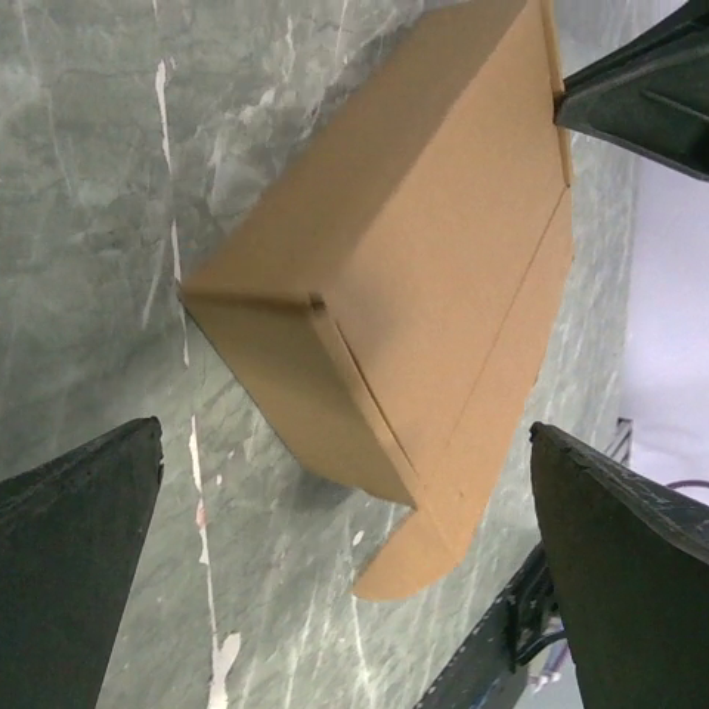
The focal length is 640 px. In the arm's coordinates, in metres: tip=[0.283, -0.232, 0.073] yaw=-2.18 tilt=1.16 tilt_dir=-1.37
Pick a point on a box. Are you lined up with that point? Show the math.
Box: pixel (372, 299)
Spot straight below the gripper: (162, 399)
Offset right in the image: about 0.028 m
Offset up in the image: about 0.029 m
Image right, in the arm's axes = (cos(yaw), sin(yaw)) = (cos(-2.18), sin(-2.18)) = (-0.572, -0.820)
Image up, in the arm's axes = (-sin(yaw), cos(yaw)) = (0.820, -0.572)
Move = offset right * image right + offset up * image up = 0.028 * (-0.572, -0.820) + 0.029 * (0.820, -0.572) = (0.008, -0.040) m
Goal = tip + move = (0.283, -0.232) + (0.008, -0.040) = (0.291, -0.272) m
Distance to move = sqrt(0.008^2 + (-0.040)^2) = 0.041 m
Lined up (within 0.02 m)? 0.041 >= 0.02, so no
